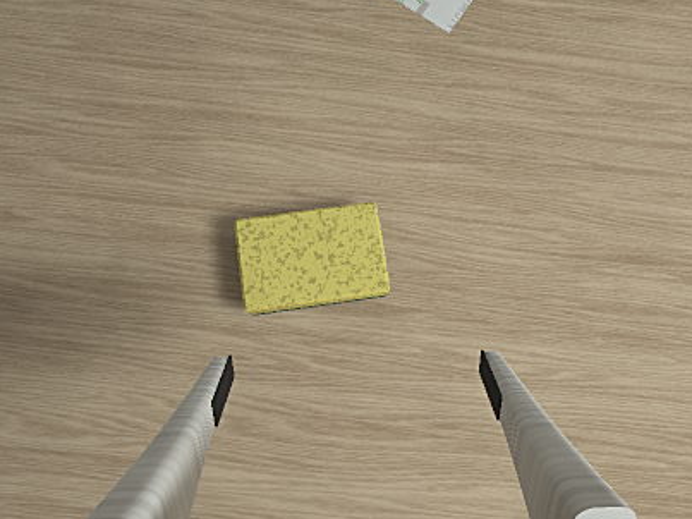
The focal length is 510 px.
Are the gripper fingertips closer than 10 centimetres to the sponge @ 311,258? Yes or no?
No
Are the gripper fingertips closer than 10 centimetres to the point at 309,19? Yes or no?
No
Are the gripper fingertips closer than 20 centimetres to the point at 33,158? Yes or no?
No
